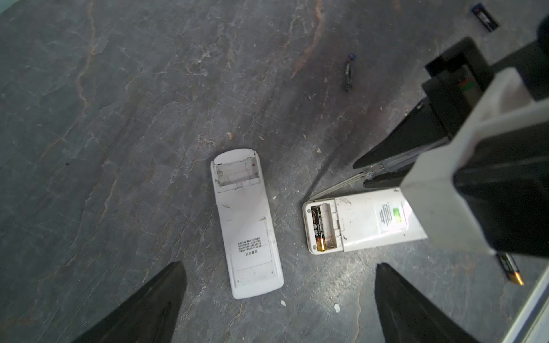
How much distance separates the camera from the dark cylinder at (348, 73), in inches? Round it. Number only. 10
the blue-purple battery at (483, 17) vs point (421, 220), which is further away blue-purple battery at (483, 17)
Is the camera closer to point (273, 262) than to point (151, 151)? Yes
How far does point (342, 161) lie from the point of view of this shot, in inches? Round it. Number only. 9
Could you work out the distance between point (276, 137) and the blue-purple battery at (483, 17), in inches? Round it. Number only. 13
